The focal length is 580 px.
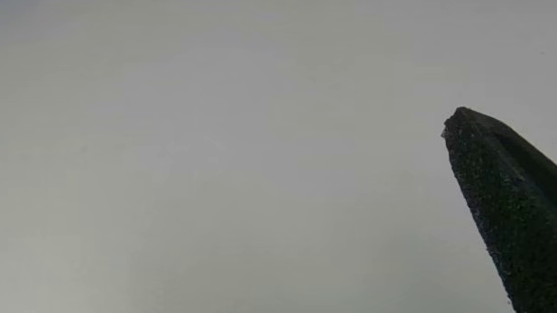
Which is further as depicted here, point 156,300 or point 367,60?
point 367,60

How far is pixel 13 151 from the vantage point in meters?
0.306

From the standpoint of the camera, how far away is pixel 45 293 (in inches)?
9.49

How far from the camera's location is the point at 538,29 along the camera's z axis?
1.286 feet

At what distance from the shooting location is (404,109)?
0.335 meters

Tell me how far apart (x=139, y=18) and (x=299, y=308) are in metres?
0.259

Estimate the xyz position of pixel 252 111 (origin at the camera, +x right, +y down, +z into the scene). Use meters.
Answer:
(-0.016, -0.026, 0.333)

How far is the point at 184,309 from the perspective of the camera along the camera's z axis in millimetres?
238

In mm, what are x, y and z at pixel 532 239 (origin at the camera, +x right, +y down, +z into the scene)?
(39, 13, 99)

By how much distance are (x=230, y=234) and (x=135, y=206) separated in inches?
1.98

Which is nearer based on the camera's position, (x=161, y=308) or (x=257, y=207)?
(x=161, y=308)

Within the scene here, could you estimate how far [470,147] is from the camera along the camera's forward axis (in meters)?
0.120

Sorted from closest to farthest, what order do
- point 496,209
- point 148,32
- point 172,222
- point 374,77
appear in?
point 496,209 → point 172,222 → point 374,77 → point 148,32

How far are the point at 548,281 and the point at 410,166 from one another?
0.209 meters

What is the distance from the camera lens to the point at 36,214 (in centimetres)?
27.4

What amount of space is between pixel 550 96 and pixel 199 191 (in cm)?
19.8

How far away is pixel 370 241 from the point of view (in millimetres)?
267

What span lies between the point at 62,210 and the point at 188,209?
0.206 ft

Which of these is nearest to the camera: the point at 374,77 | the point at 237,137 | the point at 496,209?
the point at 496,209

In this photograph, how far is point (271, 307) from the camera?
24.0cm

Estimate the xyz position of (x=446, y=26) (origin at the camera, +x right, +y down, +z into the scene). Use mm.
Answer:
(105, -84, 398)

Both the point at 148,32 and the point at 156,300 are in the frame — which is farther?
the point at 148,32

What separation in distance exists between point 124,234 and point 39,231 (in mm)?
43
